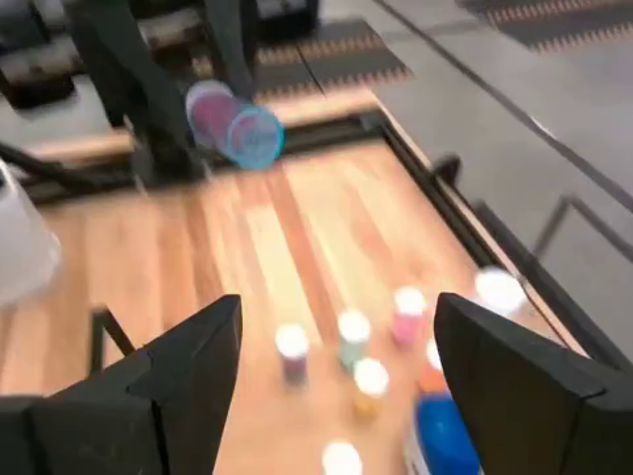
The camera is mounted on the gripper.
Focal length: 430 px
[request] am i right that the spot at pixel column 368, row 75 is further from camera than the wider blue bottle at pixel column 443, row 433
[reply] Yep
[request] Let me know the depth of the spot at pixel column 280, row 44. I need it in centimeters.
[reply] 27.8 centimeters
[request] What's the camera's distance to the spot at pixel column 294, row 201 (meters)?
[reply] 0.660 meters
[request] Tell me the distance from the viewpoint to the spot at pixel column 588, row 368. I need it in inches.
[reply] 2.7 inches
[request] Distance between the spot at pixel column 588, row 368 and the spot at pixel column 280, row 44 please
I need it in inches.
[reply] 10.4 inches
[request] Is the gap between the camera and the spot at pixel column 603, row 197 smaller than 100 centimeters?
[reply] Nope
